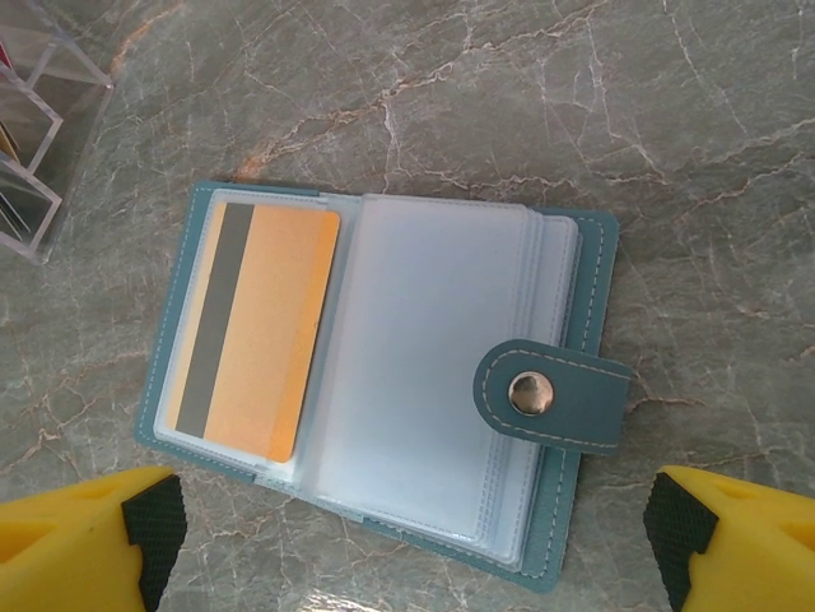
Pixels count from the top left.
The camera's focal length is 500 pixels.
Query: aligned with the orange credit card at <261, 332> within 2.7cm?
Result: No
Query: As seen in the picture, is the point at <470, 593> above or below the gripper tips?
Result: Below
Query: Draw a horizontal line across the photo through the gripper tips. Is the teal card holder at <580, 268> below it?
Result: No
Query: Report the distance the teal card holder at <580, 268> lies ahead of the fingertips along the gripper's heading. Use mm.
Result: 60
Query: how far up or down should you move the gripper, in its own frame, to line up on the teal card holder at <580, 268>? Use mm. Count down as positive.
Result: -20
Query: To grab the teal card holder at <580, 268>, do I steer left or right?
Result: right
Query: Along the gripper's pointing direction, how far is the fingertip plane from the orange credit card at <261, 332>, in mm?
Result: 81
